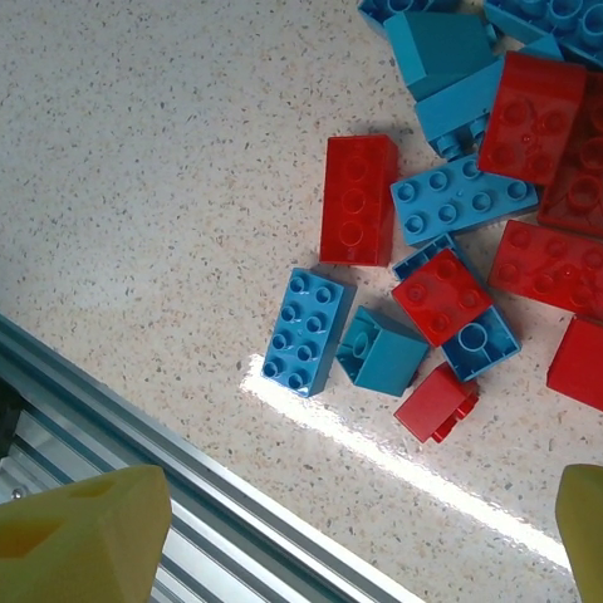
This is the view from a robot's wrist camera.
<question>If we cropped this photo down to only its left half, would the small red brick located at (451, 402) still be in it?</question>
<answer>No</answer>
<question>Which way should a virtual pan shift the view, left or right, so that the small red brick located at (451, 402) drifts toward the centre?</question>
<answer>Right</answer>
